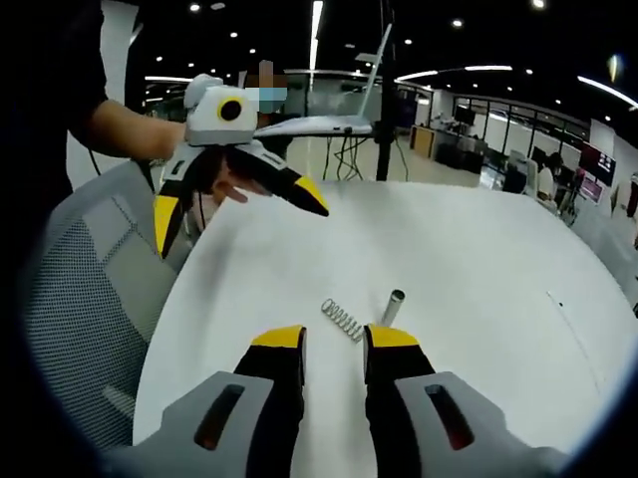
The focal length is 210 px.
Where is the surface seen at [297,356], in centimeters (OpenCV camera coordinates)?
(-1.3, 5.1, 7.8)

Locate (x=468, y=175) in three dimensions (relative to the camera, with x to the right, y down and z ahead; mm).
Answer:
(3113, -1295, 3812)

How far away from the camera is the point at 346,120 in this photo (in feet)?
1.397

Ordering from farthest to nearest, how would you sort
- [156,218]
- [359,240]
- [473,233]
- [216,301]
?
[473,233] → [359,240] → [216,301] → [156,218]

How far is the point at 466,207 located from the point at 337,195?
329 mm

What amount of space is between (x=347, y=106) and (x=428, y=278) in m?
5.575

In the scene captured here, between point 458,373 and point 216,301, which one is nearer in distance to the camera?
point 458,373

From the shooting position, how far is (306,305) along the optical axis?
8.45 inches

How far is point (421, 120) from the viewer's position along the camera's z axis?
4898 millimetres

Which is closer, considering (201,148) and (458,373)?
(458,373)

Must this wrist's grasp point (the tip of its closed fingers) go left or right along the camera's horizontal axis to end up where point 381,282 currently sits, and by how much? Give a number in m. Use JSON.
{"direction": "right", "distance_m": 0.061}

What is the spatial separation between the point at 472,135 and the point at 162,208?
19.669 ft

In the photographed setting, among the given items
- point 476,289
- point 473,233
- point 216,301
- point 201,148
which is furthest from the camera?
point 473,233

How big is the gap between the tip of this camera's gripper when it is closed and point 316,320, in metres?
0.079

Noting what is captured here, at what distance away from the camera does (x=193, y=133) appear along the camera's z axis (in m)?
0.160

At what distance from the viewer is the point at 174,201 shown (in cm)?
13.2

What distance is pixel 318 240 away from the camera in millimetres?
315

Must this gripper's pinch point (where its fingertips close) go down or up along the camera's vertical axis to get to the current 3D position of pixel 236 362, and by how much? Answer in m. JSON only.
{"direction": "down", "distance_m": 0.054}

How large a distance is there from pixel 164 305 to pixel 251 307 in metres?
0.117

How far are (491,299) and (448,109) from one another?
21.332 feet

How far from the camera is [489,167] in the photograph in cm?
410.5

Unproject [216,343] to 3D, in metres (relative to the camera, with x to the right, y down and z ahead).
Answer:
(-0.107, 0.105, 0.164)

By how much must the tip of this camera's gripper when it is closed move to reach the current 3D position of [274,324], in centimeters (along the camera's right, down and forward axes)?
(-5.6, 2.7, 6.6)

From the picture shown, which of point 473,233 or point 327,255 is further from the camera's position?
point 473,233

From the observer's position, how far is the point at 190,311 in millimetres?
190

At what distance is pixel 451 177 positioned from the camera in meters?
3.480

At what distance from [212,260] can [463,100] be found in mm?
6769
